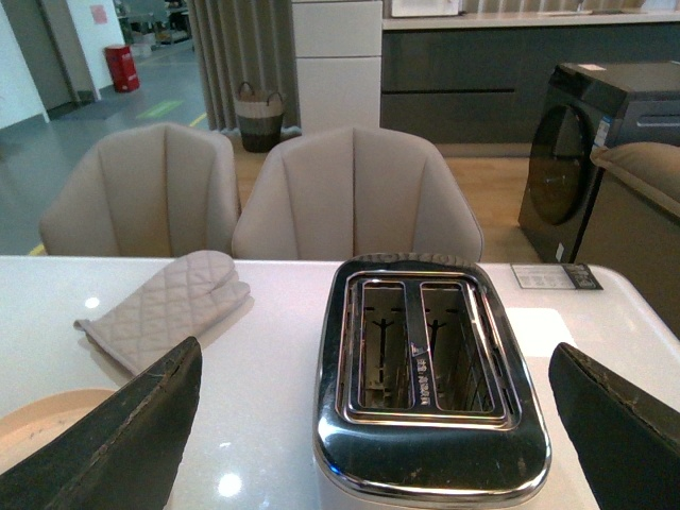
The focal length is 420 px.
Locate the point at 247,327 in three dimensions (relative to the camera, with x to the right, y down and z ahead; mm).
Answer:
(-137, 100, 624)

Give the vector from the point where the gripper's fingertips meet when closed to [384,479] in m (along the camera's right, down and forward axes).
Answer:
(0.017, 0.103, 0.140)

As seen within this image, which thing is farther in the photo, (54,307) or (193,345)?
(54,307)

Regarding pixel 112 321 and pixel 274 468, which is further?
pixel 112 321

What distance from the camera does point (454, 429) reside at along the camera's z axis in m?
0.26

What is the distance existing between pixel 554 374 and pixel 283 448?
41.7cm

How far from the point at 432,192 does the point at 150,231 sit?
2.165 feet

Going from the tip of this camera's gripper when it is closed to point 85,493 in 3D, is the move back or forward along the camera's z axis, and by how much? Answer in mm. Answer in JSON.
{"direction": "back", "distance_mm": 40}

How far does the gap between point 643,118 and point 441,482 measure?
5.684ft

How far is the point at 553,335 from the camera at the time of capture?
1.985 ft

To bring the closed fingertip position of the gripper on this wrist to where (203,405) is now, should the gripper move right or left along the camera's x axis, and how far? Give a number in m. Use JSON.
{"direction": "left", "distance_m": 0.173}

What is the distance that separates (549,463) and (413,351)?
0.372ft

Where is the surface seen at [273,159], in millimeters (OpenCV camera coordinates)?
(-136, -205, 866)

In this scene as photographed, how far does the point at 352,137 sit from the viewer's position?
2.865 ft

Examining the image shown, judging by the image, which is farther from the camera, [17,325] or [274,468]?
[17,325]

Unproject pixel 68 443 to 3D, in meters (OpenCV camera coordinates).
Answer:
(-0.043, 0.029, 0.066)

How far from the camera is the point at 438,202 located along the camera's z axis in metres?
0.85

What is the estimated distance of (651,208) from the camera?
4.412ft

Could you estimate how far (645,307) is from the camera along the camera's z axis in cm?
65.3

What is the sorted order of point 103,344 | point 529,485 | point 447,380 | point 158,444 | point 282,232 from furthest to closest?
point 282,232 → point 103,344 → point 447,380 → point 529,485 → point 158,444

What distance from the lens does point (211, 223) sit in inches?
35.51

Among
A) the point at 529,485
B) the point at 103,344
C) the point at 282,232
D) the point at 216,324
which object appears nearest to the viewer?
the point at 529,485

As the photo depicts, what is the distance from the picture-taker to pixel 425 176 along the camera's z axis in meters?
0.87

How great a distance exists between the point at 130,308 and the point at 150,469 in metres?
0.60

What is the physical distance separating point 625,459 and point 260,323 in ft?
1.92

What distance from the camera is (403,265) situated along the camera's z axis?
412 millimetres

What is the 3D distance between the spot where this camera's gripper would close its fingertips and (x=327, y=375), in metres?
0.21
